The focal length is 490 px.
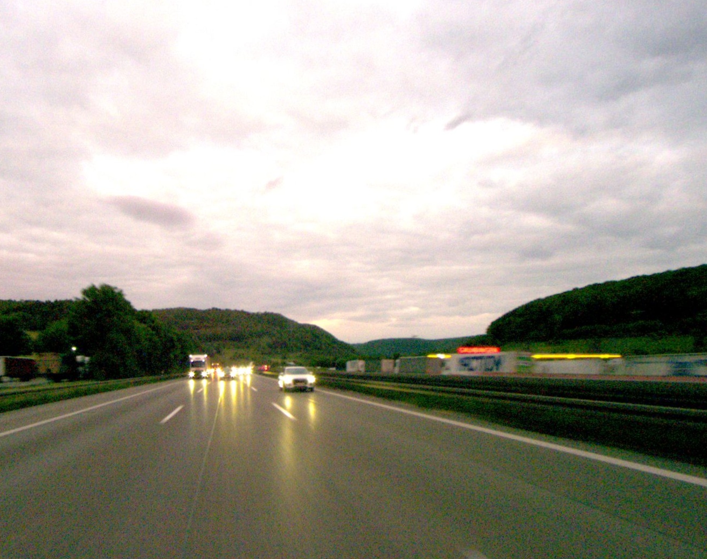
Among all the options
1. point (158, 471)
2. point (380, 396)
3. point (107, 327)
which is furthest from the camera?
point (107, 327)

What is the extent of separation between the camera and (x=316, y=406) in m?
19.3

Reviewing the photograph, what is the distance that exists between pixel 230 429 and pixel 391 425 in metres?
4.27

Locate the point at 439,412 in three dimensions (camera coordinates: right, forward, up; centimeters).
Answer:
(274, 1701, -442)

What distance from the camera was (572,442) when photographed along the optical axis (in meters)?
10.7

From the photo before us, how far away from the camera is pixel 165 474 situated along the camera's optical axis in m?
6.88

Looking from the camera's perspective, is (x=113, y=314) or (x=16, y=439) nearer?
(x=16, y=439)

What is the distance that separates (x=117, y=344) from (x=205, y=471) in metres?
58.2

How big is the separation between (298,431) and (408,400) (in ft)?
31.8

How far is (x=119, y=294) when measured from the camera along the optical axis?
5235cm

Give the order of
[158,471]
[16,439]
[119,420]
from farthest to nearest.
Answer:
[119,420] > [16,439] > [158,471]

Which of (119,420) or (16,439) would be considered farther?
(119,420)

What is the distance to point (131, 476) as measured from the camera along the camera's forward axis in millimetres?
6621

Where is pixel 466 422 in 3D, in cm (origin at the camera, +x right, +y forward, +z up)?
(295, 1403, -390)

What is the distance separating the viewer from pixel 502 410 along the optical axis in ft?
49.1

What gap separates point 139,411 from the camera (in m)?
17.6

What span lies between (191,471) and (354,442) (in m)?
4.01

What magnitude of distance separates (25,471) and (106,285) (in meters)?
51.8

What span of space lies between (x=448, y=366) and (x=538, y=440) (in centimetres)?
6556

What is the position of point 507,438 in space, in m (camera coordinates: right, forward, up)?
(3.15, 11.16, -3.40)

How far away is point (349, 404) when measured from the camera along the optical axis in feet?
65.2

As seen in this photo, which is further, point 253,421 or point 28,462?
point 253,421

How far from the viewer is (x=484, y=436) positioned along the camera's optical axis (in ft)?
37.1
